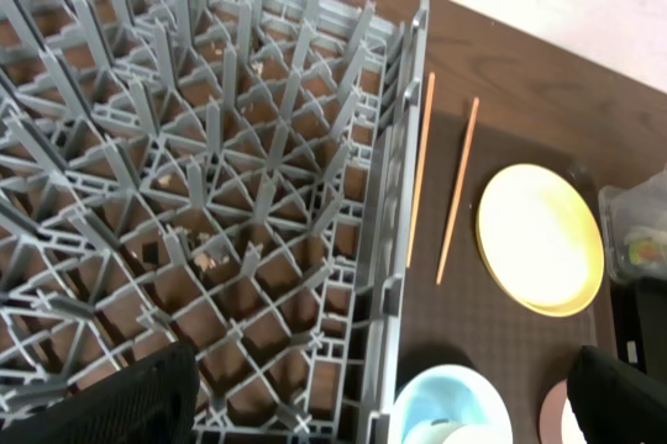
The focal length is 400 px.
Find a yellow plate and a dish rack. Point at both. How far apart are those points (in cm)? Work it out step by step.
Yellow plate: at (536, 230), depth ≈ 49.3 cm
Dish rack: at (141, 119), depth ≈ 32.2 cm
Gap across the image ≈ 39.5 cm
Depth gap = 49.3 − 32.2 = 17.1 cm
Distance = √(gap across the image² + depth gap²) = √(39.5² + 17.1²) = 43.0 cm
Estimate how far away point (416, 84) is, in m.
0.372
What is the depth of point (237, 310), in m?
0.341
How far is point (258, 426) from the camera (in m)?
0.319
